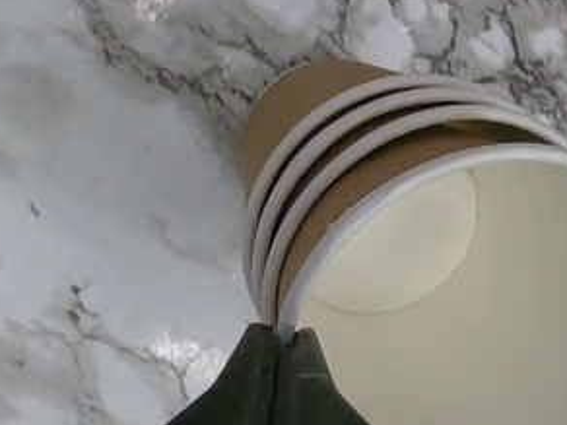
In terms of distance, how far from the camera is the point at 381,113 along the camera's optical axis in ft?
0.559

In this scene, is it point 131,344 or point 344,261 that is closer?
point 344,261

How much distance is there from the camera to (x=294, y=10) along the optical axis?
0.276 m

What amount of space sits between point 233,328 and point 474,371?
4.88 inches

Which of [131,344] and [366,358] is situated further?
[131,344]

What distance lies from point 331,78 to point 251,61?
0.045m

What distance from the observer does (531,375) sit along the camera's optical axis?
189 millimetres

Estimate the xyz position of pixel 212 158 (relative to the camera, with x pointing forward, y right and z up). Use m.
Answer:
(0.282, -0.026, 0.020)

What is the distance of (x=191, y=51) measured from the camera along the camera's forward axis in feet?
0.890

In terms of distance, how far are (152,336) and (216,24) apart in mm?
119

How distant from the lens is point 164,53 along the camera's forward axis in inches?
10.60

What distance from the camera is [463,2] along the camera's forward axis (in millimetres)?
290

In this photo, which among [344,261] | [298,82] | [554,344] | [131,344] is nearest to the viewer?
[554,344]

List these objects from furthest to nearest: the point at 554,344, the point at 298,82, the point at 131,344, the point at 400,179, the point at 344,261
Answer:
1. the point at 131,344
2. the point at 298,82
3. the point at 344,261
4. the point at 554,344
5. the point at 400,179

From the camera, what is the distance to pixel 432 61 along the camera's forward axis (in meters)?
0.293

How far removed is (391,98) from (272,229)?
0.132ft

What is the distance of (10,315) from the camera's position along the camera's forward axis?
0.916 ft

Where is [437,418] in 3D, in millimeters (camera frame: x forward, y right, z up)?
(190, 39, -52)

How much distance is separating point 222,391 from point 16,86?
18.7 cm

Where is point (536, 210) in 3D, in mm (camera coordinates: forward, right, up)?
(190, 64, 0)

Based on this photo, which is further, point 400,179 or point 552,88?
point 552,88

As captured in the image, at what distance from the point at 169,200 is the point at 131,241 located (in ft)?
0.068

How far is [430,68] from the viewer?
0.293 m
